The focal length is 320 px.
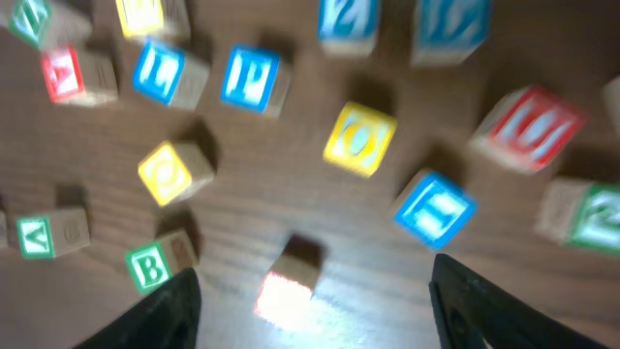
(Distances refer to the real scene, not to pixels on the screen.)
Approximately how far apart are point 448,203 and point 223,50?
17.1 cm

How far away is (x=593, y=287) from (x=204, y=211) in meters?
0.25

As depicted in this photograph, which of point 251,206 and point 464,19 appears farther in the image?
point 251,206

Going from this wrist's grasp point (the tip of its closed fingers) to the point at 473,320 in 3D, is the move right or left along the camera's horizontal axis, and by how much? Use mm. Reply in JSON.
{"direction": "right", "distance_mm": 39}

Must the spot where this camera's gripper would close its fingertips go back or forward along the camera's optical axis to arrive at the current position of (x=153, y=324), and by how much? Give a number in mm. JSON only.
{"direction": "back", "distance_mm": 26}

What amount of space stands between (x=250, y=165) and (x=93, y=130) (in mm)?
133

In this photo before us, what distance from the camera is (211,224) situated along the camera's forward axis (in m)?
0.23

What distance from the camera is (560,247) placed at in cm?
18.1

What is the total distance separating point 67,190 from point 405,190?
26.3 cm

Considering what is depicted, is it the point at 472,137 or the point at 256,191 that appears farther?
the point at 256,191

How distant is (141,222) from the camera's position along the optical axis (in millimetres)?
242

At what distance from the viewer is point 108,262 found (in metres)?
0.25

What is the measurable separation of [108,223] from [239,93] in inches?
6.39

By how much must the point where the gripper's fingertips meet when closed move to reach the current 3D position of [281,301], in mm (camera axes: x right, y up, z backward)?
(-15, -42, -92)

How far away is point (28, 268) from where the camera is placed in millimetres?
272

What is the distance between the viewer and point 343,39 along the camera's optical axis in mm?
166

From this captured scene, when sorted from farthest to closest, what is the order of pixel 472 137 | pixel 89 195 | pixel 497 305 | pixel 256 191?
pixel 89 195 → pixel 256 191 → pixel 472 137 → pixel 497 305

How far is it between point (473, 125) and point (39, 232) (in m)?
0.30

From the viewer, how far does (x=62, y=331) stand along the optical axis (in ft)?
0.89

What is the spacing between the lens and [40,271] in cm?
27.0

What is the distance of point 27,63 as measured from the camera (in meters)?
0.25

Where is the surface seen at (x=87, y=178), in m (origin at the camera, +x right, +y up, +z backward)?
(-0.175, -0.005, -0.249)

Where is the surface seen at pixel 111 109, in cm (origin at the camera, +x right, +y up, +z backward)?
(-14.8, 4.9, -23.7)

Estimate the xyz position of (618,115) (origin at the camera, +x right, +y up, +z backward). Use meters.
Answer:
(0.167, 0.031, -0.168)

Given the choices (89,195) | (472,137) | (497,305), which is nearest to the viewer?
(497,305)

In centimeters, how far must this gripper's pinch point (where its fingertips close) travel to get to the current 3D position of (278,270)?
10.3

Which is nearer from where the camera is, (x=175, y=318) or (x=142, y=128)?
(x=175, y=318)
